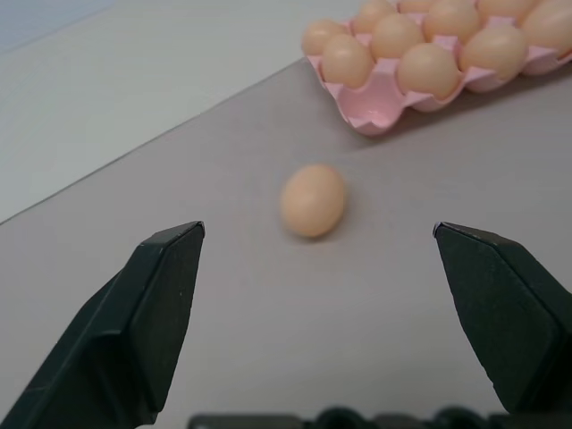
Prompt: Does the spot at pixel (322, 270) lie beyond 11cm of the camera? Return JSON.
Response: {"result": true}

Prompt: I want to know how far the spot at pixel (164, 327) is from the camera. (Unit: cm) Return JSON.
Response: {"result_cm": 7.0}

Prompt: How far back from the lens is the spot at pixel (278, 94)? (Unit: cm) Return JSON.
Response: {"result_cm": 31.6}

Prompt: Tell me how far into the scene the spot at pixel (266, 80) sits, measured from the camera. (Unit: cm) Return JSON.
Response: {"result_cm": 33.2}

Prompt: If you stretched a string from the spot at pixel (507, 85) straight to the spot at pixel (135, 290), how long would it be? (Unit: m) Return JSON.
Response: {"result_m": 0.306}

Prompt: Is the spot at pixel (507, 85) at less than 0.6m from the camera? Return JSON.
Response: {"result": true}

